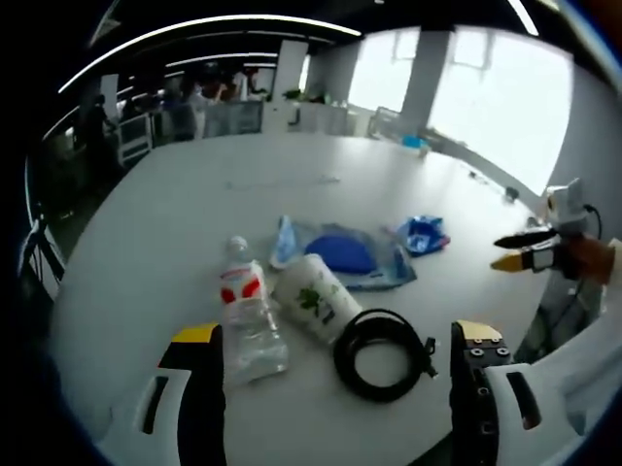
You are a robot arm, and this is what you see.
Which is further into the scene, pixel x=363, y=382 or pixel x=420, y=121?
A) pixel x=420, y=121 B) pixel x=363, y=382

A)

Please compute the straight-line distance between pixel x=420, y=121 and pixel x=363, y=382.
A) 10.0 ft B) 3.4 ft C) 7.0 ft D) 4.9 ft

A)

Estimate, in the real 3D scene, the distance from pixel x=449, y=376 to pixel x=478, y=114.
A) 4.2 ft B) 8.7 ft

B)

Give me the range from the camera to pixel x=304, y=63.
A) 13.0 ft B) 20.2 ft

A)

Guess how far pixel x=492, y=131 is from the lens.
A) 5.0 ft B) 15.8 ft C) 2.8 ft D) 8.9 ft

A)

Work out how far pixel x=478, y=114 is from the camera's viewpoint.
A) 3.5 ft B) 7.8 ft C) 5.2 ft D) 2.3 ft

C)

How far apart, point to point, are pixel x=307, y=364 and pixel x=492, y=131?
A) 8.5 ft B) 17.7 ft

A)

